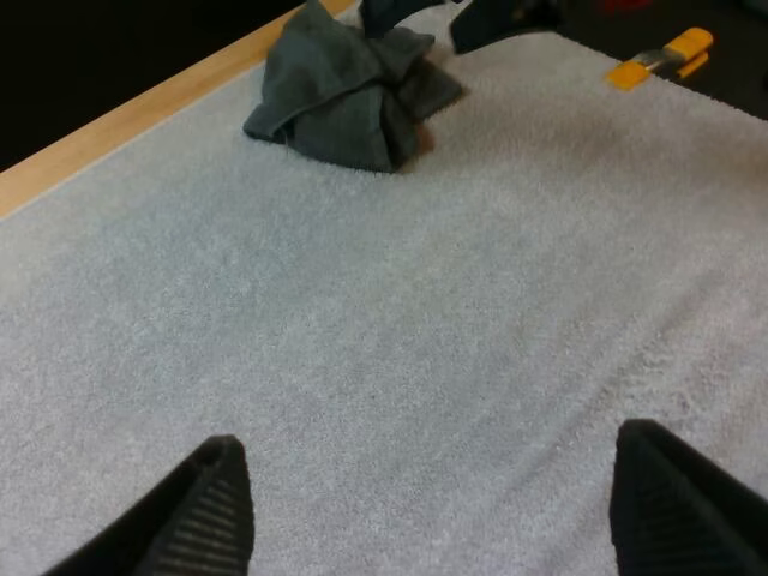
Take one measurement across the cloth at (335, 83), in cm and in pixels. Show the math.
Real size: about 15.9 cm
Edge pixels: (267, 61), (428, 115)
Size in pixels = sqrt((428 - 267)^2 + (115 - 61)^2) = 170 px
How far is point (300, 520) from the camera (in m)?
0.41
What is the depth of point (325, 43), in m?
0.65
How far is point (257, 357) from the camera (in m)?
0.48
